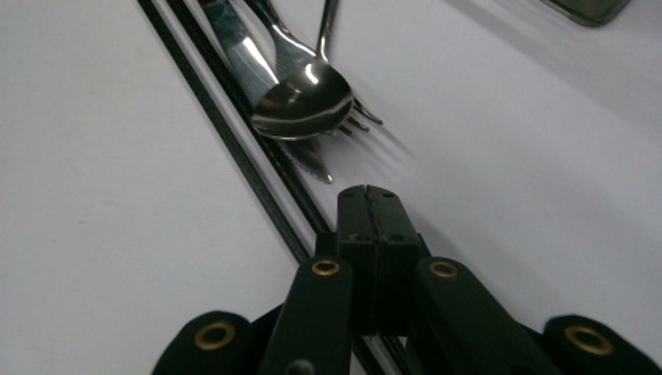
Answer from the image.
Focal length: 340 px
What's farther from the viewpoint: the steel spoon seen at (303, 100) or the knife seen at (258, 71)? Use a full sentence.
Comparing how far the steel spoon seen at (303, 100) and the knife seen at (258, 71) are from the camera, the farther is the knife.
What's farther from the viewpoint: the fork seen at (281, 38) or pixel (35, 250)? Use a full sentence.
Comparing how far the fork seen at (281, 38) and pixel (35, 250) are from the camera, the farther is the fork seen at (281, 38).
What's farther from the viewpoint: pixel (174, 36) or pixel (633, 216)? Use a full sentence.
Comparing how far pixel (174, 36) and pixel (633, 216) are from the camera, the farther is pixel (174, 36).
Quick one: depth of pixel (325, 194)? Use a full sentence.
The range from the camera to pixel (325, 194) is 12.6cm.
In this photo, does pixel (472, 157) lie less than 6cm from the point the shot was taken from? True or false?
false
